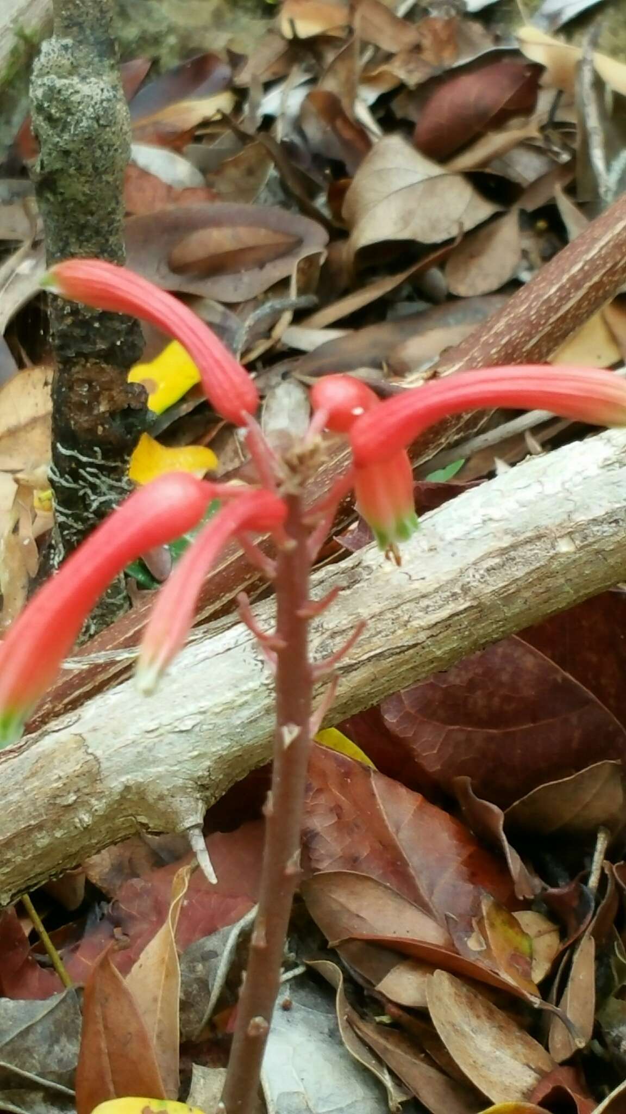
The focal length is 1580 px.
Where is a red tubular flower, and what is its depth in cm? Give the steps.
Location: (168, 320)
Opposite edges: (68, 260), (257, 398)
Apparent size = √((257 - 68)² + (398 - 260)²) = 234 px
True size ≈ 3.1 cm
Depth = focal length × true size / apparent size = 1580 × 3.1 / 234 = 20.9 cm
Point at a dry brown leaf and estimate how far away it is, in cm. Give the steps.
Location: (162, 987)
Opposite edges: (166, 1094), (182, 867)
Apparent size = √((182 - 166)² + (1094 - 867)²) = 228 px
True size ≈ 3.9 cm
Depth = focal length × true size / apparent size = 1580 × 3.9 / 228 = 27.0 cm
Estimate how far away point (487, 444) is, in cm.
39.4
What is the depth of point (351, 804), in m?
0.30
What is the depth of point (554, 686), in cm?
31.4
